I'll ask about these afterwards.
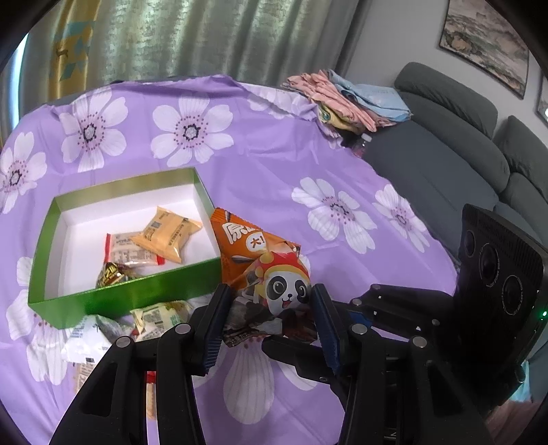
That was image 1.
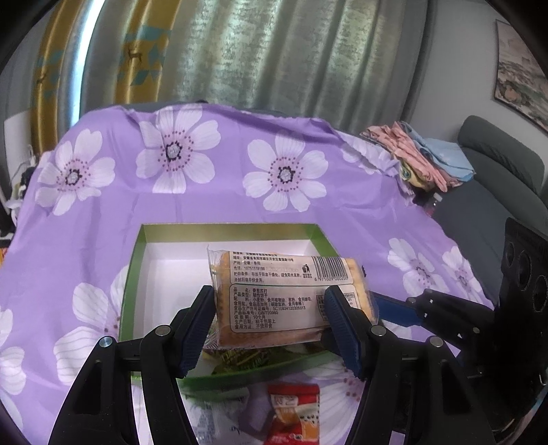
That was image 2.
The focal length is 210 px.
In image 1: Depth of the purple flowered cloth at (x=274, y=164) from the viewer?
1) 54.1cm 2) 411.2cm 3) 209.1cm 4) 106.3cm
1
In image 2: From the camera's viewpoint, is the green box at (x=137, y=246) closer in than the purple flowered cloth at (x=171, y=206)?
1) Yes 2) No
1
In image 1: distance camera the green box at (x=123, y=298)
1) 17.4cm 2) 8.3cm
1
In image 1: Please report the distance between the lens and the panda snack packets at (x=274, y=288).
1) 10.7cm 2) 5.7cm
1
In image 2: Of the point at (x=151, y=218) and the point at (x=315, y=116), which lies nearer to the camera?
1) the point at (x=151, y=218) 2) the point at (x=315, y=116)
1
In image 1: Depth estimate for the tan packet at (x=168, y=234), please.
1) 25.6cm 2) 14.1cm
1
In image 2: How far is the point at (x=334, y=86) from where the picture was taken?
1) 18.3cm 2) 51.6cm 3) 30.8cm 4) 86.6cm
4
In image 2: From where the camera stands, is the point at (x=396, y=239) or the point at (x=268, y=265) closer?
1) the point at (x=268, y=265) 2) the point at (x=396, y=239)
1
